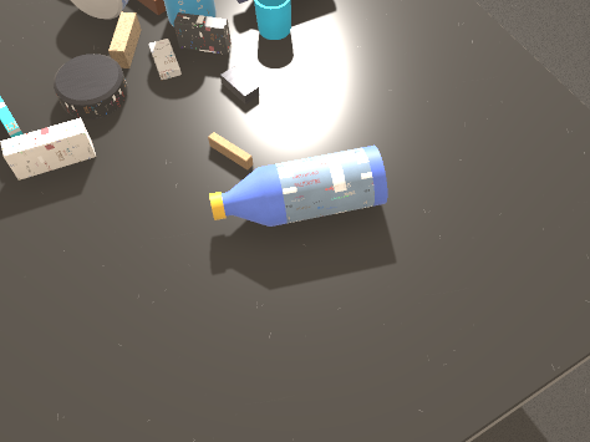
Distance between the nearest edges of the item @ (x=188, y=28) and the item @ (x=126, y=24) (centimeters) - 5.8 cm
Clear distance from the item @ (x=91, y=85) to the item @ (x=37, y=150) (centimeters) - 3.4 cm
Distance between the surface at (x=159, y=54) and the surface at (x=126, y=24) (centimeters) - 6.0 cm
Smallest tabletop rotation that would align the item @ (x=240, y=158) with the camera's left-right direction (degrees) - 38 deg
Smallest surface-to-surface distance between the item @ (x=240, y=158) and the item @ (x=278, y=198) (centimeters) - 3.4 cm
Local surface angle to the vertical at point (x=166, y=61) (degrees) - 90 deg
